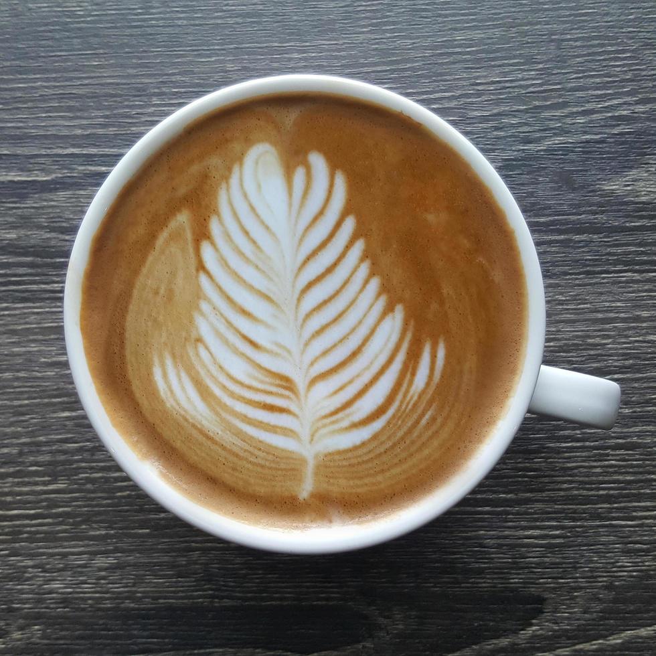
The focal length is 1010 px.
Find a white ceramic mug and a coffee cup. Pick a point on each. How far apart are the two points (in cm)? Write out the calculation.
White ceramic mug: pixel (526, 396), depth: about 22.0 cm
Coffee cup: pixel (389, 332), depth: about 22.0 cm
Offset in the image plane: about 3.3 cm
Depth offset = 22.0 - 22.0 = 0.0 cm
Distance = sqrt(offset in the image plane^2 + depth offset^2) = sqrt(3.3^2 + 0.0^2) = 3.3 cm
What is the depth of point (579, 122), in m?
0.251
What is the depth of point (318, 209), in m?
0.220
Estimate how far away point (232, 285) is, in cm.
21.9
